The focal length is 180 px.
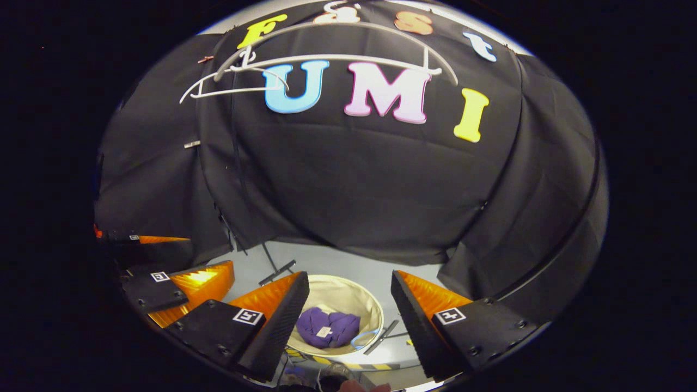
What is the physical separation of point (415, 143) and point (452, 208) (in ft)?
1.760

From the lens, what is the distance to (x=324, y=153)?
79.1cm

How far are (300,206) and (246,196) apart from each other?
34.8 centimetres

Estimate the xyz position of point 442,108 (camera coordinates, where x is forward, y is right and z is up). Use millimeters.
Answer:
(581, 408, 460)

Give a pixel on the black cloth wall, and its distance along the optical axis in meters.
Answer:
(354, 185), 0.890 meters

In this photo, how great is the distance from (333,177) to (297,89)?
528 mm

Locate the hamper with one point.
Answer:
(348, 291)

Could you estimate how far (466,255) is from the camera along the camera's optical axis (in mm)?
1039

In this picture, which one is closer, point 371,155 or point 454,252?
point 371,155

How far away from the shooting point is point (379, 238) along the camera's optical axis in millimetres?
1126

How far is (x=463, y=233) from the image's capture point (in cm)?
108.5

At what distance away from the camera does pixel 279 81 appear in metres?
0.553

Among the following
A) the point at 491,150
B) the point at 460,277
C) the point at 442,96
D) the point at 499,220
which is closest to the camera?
the point at 442,96

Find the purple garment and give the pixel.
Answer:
[327,329]

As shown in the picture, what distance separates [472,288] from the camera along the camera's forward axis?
91.0cm

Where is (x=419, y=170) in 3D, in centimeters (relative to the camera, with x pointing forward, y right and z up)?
(79.7, 34.1, 16.7)

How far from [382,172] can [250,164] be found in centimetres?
69.6

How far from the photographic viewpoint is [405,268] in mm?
1148

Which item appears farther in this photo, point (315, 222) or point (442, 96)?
point (315, 222)

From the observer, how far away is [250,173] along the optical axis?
0.836 meters
